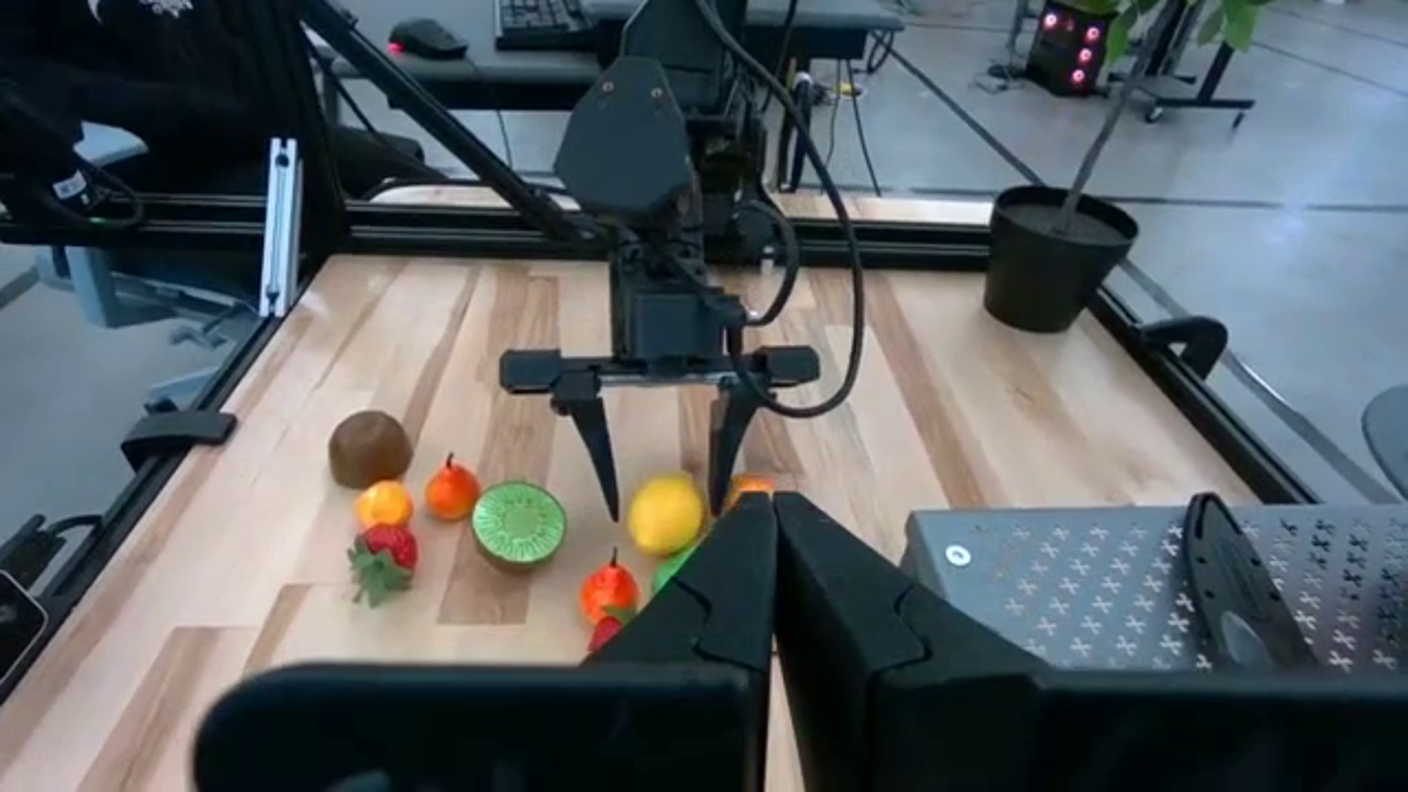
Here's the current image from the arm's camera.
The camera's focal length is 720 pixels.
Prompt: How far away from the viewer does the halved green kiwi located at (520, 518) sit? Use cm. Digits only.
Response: 39.4

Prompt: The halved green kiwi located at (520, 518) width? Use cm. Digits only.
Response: 5.2

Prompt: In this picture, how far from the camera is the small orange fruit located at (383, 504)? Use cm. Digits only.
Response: 40.4

